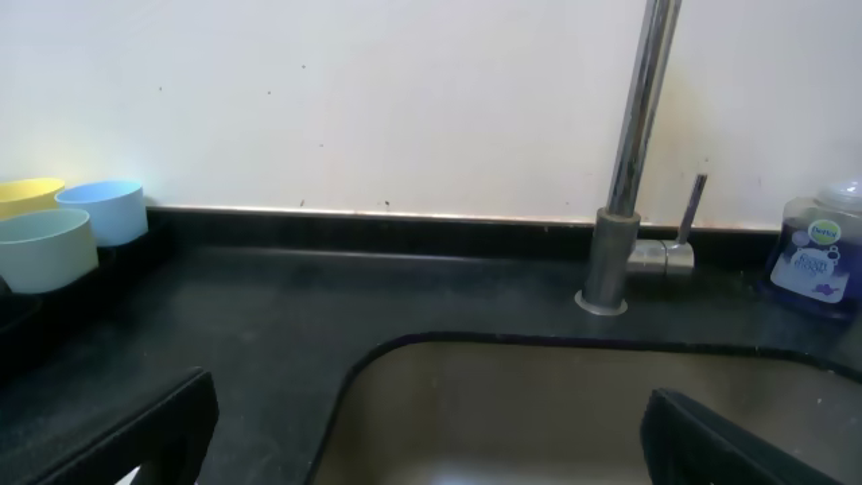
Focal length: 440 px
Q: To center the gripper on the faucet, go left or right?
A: right
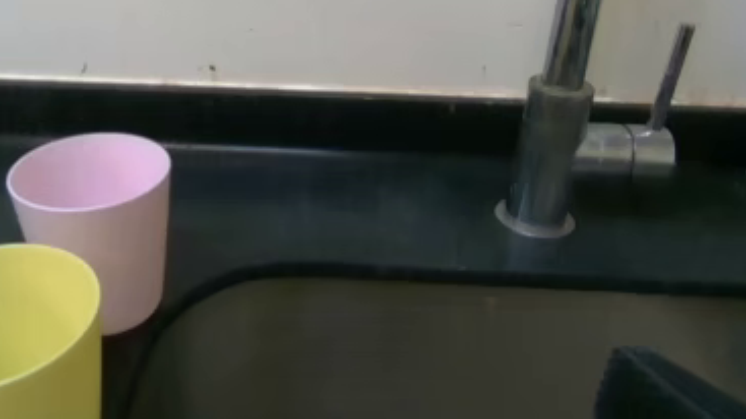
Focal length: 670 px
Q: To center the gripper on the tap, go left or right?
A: right
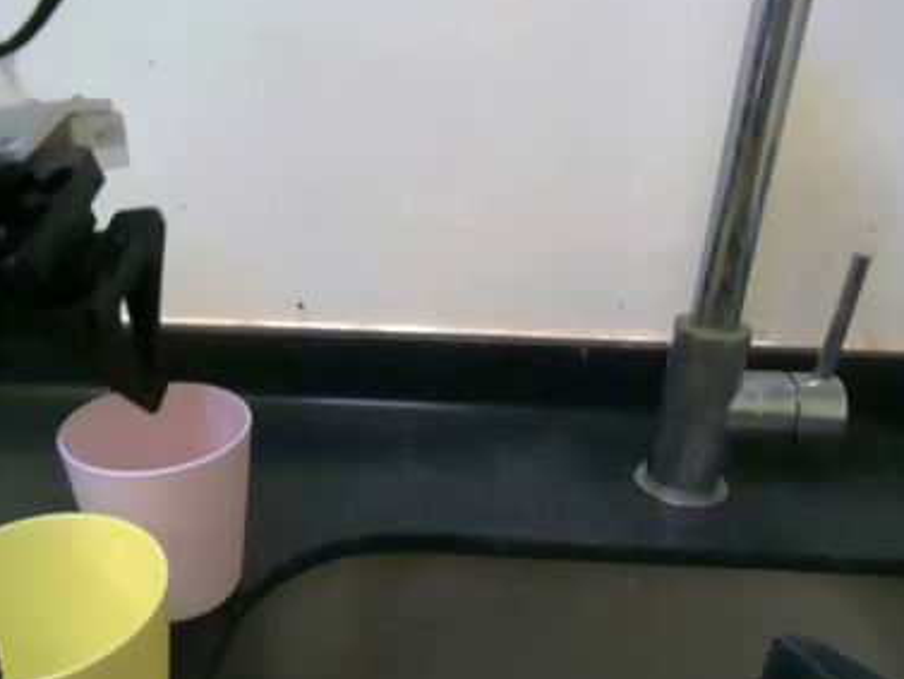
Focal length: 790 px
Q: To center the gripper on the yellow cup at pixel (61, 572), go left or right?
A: left
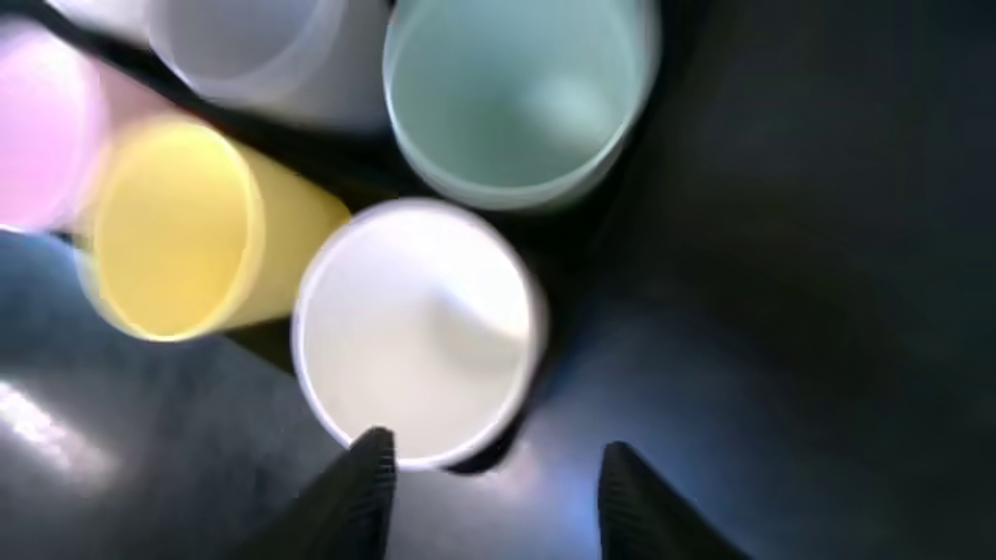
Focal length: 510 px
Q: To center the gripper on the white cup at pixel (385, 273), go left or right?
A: left
